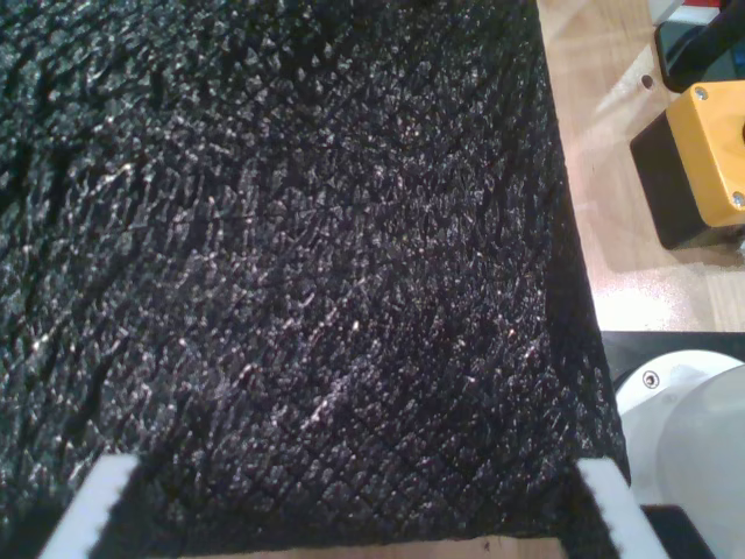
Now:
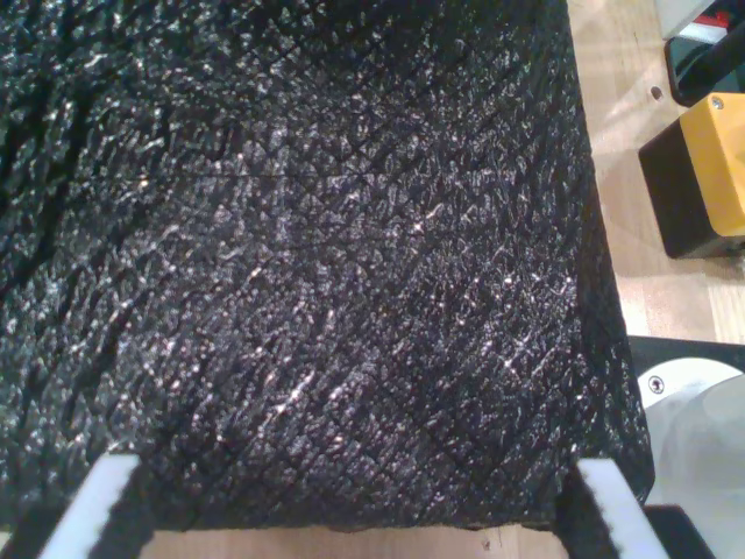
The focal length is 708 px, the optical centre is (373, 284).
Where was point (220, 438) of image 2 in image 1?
[199, 474]
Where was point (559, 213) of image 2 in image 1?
[528, 228]
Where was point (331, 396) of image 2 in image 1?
[303, 426]
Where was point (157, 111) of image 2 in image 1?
[131, 164]
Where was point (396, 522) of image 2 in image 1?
[373, 540]
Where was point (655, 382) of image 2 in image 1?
[650, 377]
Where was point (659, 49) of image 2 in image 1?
[649, 36]
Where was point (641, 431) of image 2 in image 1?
[616, 437]
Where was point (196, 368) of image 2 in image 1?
[174, 409]
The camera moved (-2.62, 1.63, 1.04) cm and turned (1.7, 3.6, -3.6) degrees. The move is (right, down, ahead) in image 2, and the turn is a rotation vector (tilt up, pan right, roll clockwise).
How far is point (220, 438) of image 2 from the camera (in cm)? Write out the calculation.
Match in image 1: (199, 474)
Lens distortion: small
With the camera's turn undone = (199, 474) rotated by (-1.7, -3.6, 3.6) degrees = (137, 487)
Shift in x = 137 - 220 = -83 px
Pixels from centre = 137 - 373 = -236 px
Depth = (focal length × move right - pixels from centre × move ahead) / shift = (708 × (-2.62) - (-236) × 1.04) / (-83) = (-1854.96 - (-245.44)) / (-83) = -1609.52 / (-83) = 19.4 cm
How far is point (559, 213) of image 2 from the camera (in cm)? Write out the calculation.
Match in image 1: (528, 228)
Lens distortion: small
With the camera's turn undone = (528, 228) rotated by (-1.7, -3.6, 3.6) degrees = (484, 258)
Shift in x = 484 - 559 = -75 px
Pixels from centre = 484 - 373 = 111 px
Depth = (focal length × move right - pixels from centre × move ahead) / shift = (708 × (-2.62) - 111 × 1.04) / (-75) = (-1854.96 - 115.44) / (-75) = -1970.4 / (-75) = 26.3 cm
